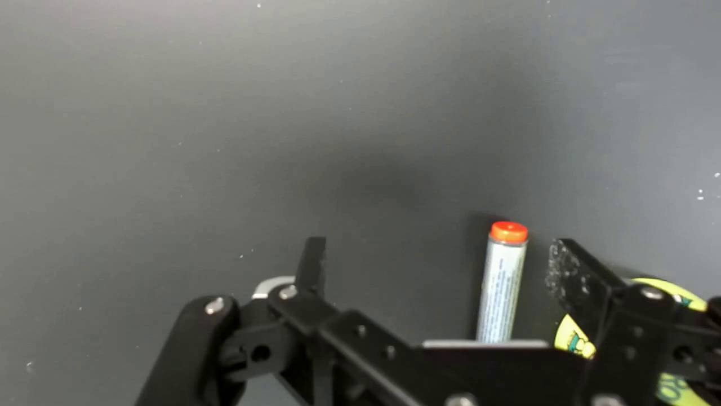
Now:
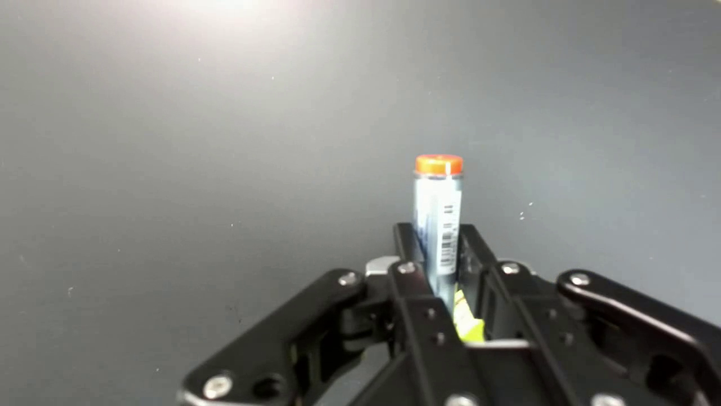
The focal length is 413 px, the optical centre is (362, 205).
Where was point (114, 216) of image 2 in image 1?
[61, 261]
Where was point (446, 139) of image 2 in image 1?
[581, 86]
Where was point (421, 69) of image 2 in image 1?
out of view
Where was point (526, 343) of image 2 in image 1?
on the gripper
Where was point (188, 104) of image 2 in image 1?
[124, 72]
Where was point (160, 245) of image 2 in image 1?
[145, 292]
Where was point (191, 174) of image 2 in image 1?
[163, 188]
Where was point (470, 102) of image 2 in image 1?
[626, 14]
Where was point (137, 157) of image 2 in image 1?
[67, 171]
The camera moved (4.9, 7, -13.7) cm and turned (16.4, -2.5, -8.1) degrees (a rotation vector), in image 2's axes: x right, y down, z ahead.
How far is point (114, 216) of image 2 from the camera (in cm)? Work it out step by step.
In image 1: (61, 261)
Lens distortion: small
Without the rotation = (61, 261) rotated by (-16.4, 2.5, 8.1) degrees = (55, 340)
Shift in y = 340 - 216 = 124 px
Pixels from centre = 340 - 205 = 135 px
Depth = (focal length × move down - pixels from centre × move ahead) / shift = (413 × 7 - 135 × (-13.7)) / 124 = (2891 - (-1849.5)) / 124 = 4740.5 / 124 = 38.2 cm
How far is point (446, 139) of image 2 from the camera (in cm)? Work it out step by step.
In image 1: (581, 86)
Lens distortion: small
Without the rotation = (581, 86) rotated by (-16.4, 2.5, 8.1) degrees = (604, 238)
Shift in x = 604 - 446 = 158 px
Pixels from centre = 604 - 362 = 242 px
Depth = (focal length × move right - pixels from centre × move ahead) / shift = (413 × 4.9 - 242 × (-13.7)) / 158 = (2023.7 - (-3315.4)) / 158 = 5339.1 / 158 = 33.8 cm
